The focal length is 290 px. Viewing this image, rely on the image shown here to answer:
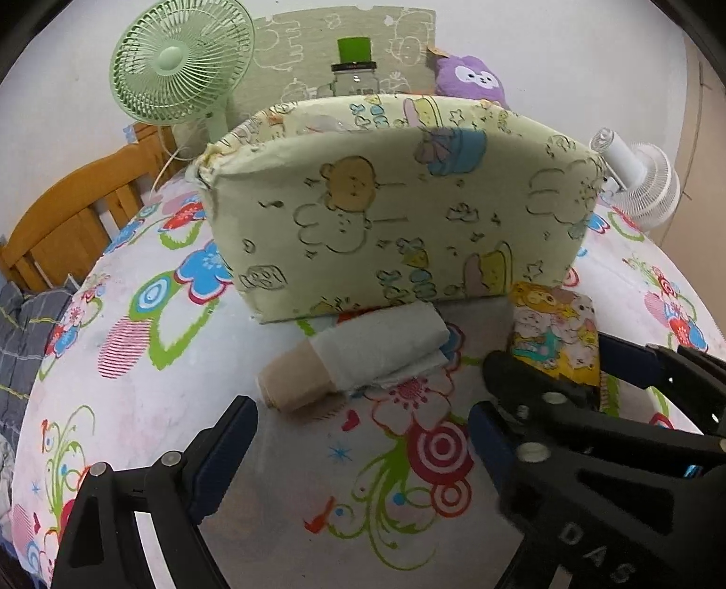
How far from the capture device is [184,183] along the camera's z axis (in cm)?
39.3

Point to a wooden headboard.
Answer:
[71, 218]

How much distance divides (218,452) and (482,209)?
0.452 feet

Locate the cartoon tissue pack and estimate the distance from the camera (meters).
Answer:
(554, 338), 0.111 meters

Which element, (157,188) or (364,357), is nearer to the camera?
(364,357)

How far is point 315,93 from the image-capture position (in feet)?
1.547

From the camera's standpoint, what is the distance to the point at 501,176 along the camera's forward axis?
0.104 m

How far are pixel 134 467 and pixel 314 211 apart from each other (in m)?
0.157

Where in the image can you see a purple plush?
(471, 81)

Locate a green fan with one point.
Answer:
[182, 72]

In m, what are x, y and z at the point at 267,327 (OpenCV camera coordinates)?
(-0.054, 0.018, 0.158)

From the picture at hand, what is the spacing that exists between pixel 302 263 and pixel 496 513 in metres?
0.135

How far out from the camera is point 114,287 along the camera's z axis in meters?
0.206

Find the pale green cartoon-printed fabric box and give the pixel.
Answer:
[396, 218]

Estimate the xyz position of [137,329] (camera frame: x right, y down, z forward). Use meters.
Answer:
(-0.165, 0.022, 0.165)

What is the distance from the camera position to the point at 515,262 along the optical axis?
14.1cm

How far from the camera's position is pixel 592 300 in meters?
0.158

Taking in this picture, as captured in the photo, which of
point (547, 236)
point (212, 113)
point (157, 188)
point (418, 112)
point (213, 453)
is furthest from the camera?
point (157, 188)

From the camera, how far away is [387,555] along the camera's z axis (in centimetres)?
7.5

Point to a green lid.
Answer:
[355,50]

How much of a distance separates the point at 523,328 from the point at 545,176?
0.234 ft

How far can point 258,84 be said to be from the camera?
43.4cm
